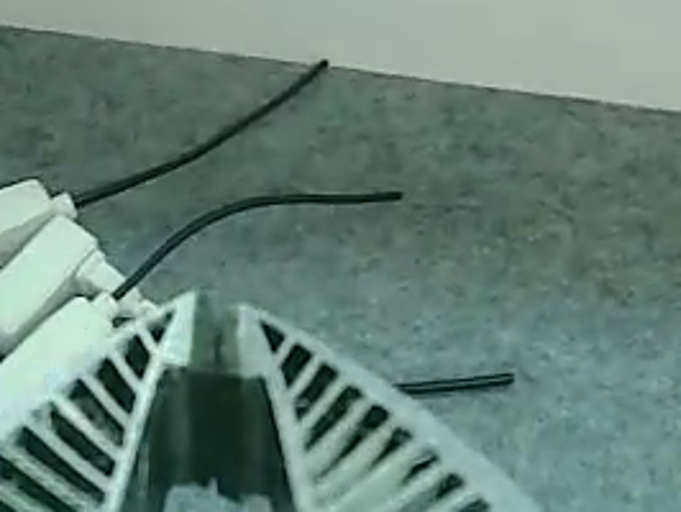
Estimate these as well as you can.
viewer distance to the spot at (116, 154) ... 47.6 cm.
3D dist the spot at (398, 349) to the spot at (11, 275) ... 14.2 cm.
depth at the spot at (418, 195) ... 46.6 cm.
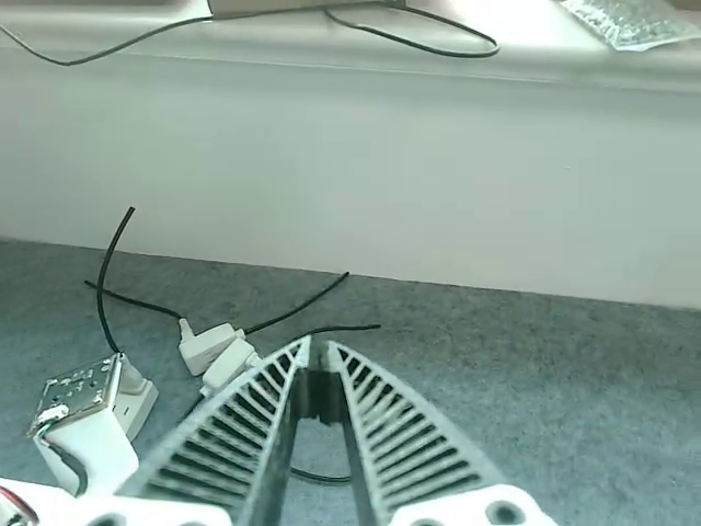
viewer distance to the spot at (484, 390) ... 43.5 cm.
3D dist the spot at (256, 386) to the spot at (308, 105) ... 32.7 cm.
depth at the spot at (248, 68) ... 38.0 cm.
